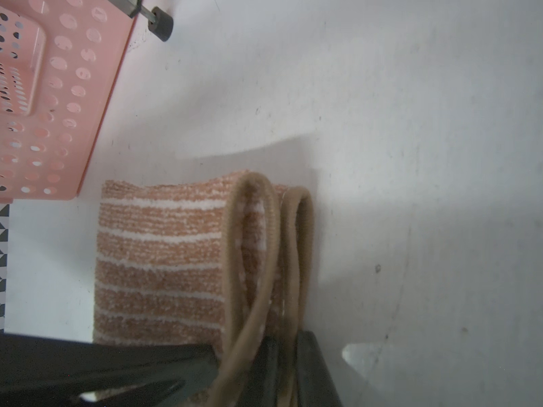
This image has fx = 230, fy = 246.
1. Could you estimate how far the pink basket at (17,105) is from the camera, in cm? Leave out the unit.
17.3
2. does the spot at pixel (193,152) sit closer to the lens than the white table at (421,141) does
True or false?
False
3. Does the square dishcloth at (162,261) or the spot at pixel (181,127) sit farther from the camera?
spot at pixel (181,127)
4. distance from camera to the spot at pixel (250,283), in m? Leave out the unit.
0.086
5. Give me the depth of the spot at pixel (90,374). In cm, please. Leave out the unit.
6.7
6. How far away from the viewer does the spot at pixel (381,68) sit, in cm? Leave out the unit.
8.7
